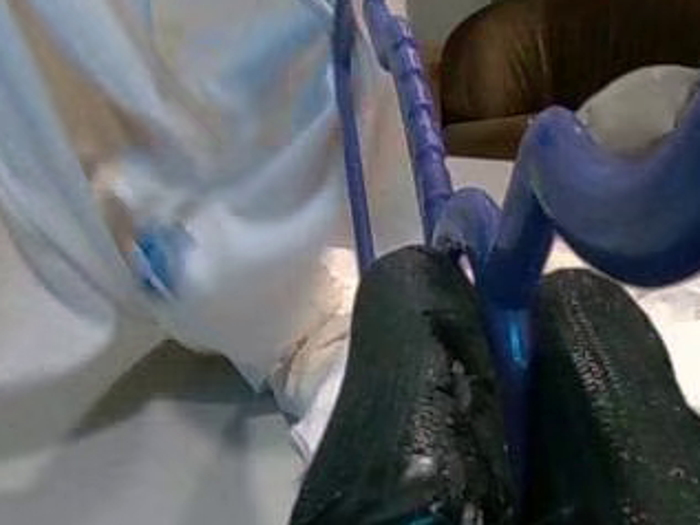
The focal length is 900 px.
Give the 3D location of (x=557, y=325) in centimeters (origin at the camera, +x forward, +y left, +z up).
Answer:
(7.5, -1.8, -0.5)

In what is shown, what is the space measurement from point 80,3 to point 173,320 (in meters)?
0.13

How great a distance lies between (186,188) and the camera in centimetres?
33.4

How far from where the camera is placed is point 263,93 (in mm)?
292

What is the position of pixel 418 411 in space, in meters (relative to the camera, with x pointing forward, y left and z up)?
(0.064, -0.005, -0.011)

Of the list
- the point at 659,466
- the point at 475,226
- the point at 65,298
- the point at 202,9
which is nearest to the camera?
the point at 659,466

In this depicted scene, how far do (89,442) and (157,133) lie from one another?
0.19 meters

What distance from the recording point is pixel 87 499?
399mm

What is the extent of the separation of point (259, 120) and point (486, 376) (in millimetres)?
239

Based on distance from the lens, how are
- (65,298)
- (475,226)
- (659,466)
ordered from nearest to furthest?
(659,466)
(475,226)
(65,298)

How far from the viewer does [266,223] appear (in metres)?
0.32

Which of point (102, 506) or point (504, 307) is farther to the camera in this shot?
point (102, 506)

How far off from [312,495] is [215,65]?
249 millimetres

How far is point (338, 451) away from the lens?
65 millimetres

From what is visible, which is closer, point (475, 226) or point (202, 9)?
point (475, 226)

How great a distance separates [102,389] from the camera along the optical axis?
1.575 ft

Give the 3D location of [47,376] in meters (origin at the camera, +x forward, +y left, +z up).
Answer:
(0.394, 0.130, -0.049)

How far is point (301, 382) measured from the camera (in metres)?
0.38

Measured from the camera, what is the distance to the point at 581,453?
0.213ft

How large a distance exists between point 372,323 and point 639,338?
0.02 meters

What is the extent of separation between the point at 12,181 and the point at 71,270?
44 millimetres

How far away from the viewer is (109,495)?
399 millimetres

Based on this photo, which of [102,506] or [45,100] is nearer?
[45,100]
